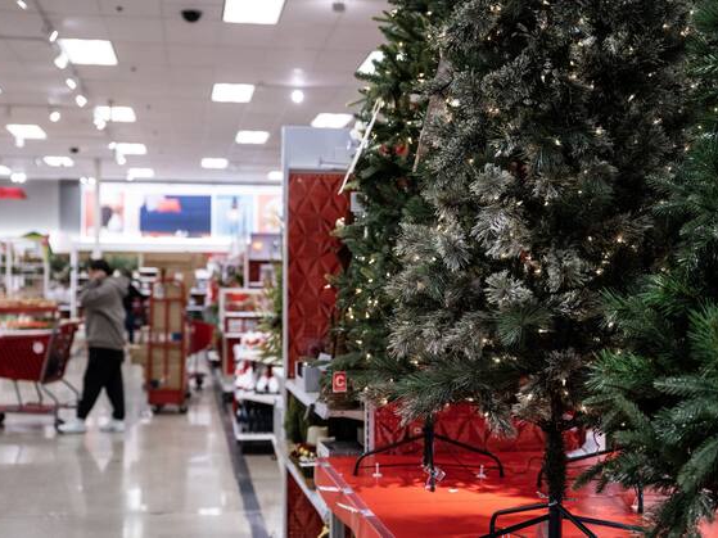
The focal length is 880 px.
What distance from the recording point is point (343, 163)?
4277mm

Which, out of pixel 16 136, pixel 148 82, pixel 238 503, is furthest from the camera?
pixel 16 136

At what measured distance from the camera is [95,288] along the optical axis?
27.2 ft

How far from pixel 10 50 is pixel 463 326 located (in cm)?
925

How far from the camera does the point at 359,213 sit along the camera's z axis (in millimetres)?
3429

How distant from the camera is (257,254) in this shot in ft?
35.4

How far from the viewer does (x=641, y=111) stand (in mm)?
1972

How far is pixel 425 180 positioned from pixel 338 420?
6.28 ft

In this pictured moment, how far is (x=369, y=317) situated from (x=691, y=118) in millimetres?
1503

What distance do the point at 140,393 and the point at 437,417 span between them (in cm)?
849

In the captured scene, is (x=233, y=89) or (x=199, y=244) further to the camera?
(x=199, y=244)

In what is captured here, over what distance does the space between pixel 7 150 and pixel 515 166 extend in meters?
16.9

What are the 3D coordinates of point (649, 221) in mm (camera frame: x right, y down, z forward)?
(620, -102, 1901)

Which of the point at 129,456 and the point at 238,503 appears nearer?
the point at 238,503

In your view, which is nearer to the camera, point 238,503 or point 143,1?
point 238,503

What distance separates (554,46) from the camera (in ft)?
6.40

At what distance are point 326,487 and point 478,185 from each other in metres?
1.46

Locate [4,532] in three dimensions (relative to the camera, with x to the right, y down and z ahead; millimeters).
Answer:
(-2031, 1509, 4995)

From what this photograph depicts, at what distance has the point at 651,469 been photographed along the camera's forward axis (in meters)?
1.29

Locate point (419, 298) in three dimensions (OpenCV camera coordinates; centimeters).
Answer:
(15, 7, 213)

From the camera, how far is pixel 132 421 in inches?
352

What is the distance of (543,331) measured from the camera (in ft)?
6.51

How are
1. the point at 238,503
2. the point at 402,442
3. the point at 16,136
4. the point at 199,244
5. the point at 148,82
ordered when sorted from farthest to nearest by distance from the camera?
the point at 199,244, the point at 16,136, the point at 148,82, the point at 238,503, the point at 402,442
